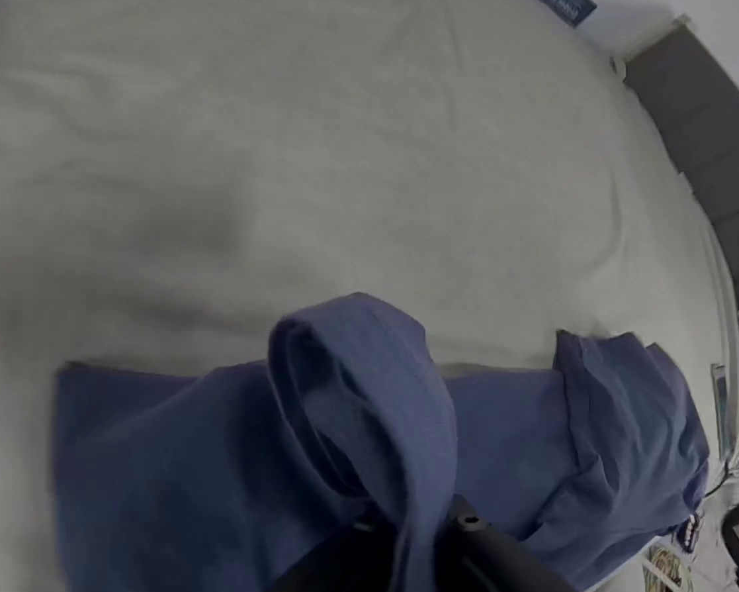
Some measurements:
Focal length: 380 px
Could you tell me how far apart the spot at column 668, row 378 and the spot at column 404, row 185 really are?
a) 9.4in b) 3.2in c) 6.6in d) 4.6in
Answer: a
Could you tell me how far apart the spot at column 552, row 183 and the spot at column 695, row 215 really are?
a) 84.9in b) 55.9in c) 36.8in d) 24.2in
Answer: d
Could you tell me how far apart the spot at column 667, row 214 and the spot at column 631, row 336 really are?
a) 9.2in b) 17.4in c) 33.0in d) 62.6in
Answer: b
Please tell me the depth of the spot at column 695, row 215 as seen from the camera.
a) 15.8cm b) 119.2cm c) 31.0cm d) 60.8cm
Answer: d
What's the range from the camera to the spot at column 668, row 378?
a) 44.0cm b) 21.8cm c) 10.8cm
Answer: b
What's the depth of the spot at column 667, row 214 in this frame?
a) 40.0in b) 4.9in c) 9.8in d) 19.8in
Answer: d
